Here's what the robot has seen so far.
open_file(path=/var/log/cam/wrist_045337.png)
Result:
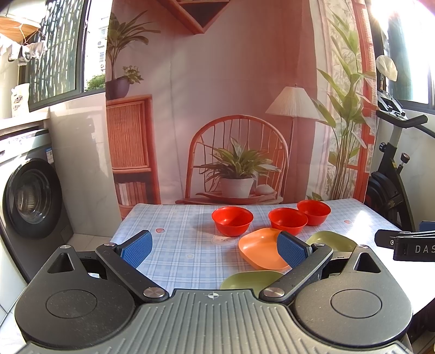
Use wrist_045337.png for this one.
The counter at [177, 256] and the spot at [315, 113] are 0.755 m apart.
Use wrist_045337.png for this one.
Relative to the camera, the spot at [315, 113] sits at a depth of 0.745 m.
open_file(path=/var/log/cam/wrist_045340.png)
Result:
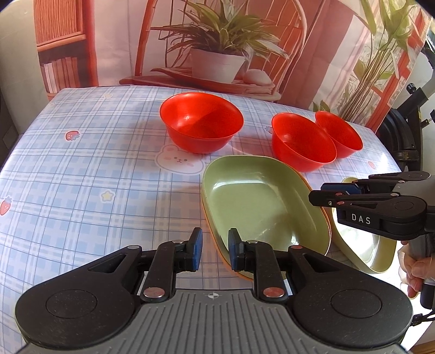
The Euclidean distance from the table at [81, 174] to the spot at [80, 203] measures 0.047 m.
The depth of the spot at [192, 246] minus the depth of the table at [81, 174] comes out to -0.131 m.
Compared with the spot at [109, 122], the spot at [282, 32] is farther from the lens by 0.089 m.
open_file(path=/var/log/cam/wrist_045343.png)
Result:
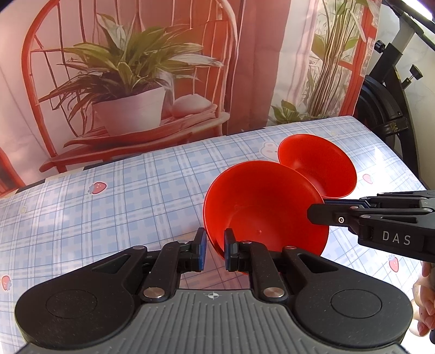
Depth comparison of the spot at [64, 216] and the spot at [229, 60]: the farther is the spot at [229, 60].
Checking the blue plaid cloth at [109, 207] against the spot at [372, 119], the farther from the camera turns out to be the spot at [372, 119].
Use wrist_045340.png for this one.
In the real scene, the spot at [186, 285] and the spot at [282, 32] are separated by 0.572 m, point to point.
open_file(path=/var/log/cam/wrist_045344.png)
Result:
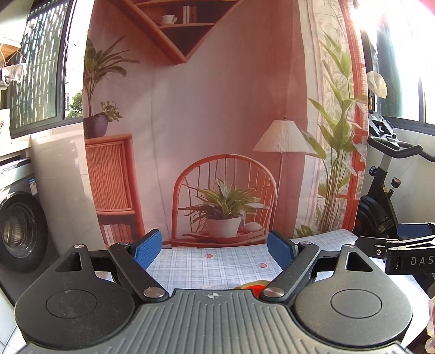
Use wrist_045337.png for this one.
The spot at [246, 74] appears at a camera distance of 0.690 m.
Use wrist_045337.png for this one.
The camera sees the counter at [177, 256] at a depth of 0.489 m.
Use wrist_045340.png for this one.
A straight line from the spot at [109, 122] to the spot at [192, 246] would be 0.295 m long.
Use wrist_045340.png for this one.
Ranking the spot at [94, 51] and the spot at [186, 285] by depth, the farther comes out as the spot at [94, 51].
